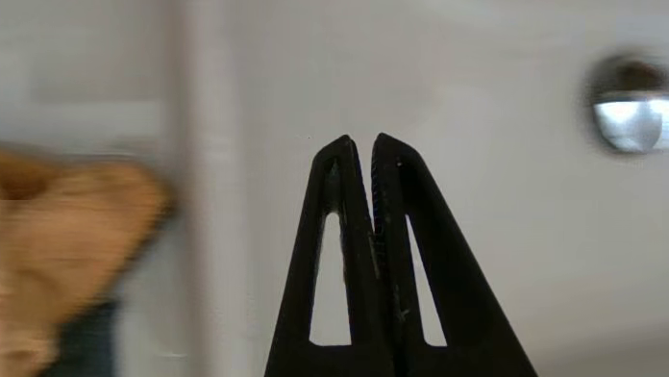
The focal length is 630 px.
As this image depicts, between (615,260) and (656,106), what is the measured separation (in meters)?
0.107

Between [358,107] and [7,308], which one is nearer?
[7,308]

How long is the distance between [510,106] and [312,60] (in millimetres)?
134

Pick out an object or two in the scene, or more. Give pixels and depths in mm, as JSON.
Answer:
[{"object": "towel", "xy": [2, 312], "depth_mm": 204}]

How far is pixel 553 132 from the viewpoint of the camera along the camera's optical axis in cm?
39.8

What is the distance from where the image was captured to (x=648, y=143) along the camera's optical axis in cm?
42.0

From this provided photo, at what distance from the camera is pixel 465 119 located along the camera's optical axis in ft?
1.233

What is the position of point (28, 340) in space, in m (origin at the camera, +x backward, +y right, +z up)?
(-0.216, -0.108, -0.054)

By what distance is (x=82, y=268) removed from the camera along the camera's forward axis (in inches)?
9.27

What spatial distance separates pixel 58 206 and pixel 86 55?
8.3 centimetres

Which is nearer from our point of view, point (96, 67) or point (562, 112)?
point (96, 67)

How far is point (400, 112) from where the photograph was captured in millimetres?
358

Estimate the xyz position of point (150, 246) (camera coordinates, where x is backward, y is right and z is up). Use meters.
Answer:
(-0.266, -0.079, -0.025)

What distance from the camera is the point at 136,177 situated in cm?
24.8

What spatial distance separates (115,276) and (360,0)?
0.200 meters

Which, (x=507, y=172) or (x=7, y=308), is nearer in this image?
(x=7, y=308)

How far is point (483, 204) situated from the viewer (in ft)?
1.231

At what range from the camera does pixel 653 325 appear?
0.415 metres
